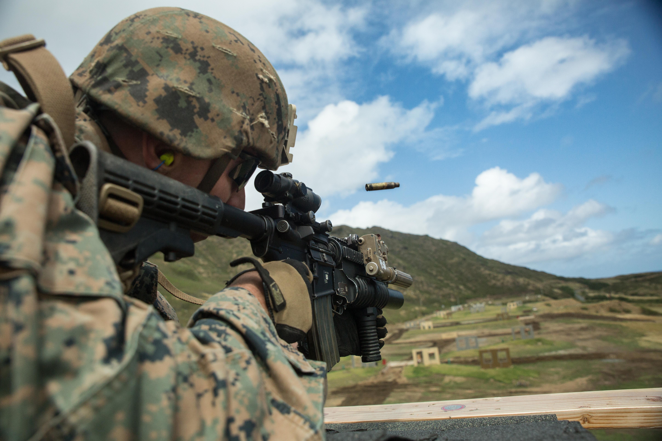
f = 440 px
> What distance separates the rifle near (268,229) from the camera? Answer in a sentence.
The range from the camera to the rifle near (268,229) is 673 millimeters.
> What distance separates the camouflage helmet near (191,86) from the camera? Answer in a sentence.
The range from the camera to the camouflage helmet near (191,86) is 522 millimeters.
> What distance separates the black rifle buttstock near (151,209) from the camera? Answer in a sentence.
The range from the camera to the black rifle buttstock near (151,209) is 446 millimeters.
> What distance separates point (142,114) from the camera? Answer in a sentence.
The range from the camera to point (142,114) is 493 millimeters.
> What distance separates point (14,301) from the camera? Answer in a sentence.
The range from the camera to point (14,301) is 251 millimeters.
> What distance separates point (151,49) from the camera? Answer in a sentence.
The range from the camera to point (151,49) is 516 millimeters.
